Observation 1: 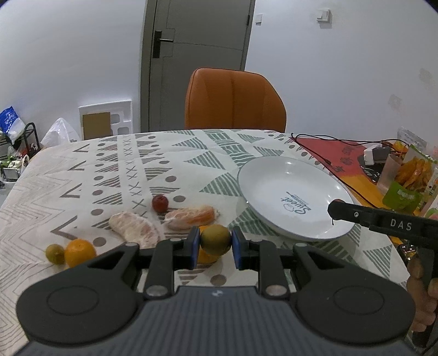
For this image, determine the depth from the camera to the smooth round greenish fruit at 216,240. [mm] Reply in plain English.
128 millimeters, roughly.
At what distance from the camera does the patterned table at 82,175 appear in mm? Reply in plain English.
Approximately 312 millimeters.
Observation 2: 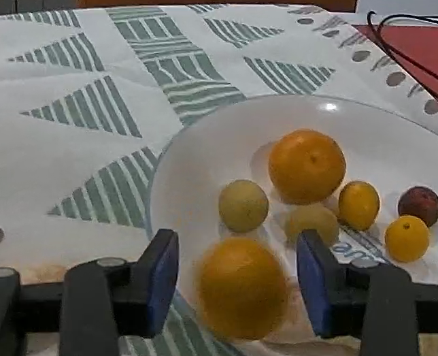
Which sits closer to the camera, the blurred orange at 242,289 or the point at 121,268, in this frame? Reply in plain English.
The point at 121,268 is in front.
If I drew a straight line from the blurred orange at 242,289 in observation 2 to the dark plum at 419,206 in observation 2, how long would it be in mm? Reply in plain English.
My estimate is 163 millimeters.
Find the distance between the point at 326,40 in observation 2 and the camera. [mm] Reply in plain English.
Roughly 456 millimeters.
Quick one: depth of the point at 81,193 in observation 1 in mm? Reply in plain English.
274 millimeters or so.
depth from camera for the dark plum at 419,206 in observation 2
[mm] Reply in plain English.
Somewhere near 273 millimeters.
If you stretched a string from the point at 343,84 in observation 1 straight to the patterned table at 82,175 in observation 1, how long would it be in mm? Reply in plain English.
Just about 1110 millimeters.
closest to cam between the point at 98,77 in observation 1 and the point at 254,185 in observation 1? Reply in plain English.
The point at 254,185 in observation 1, I think.
